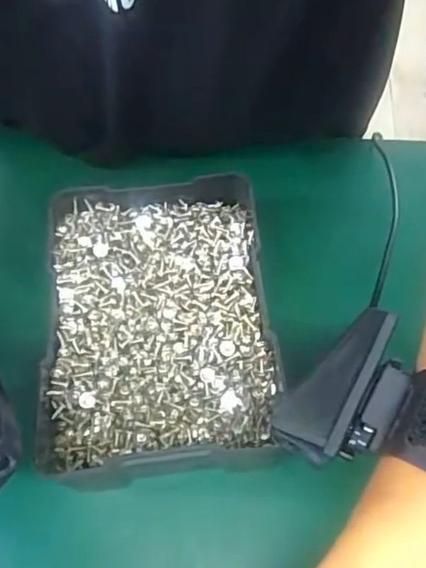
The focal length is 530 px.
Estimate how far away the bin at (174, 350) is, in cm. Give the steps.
Endpoints: (157, 185), (157, 475)
Actual span ~ 15.9 cm
Apparent span = 475 - 185 = 290 px
Distance = focal length * actual span / apparent span = 530 * 15.9 / 290 = 29.1 cm
